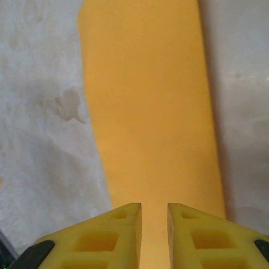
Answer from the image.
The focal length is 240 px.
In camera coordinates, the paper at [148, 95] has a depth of 13.5 centimetres.
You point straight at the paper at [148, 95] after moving 0.3 centimetres to the left and 2.7 centimetres up.
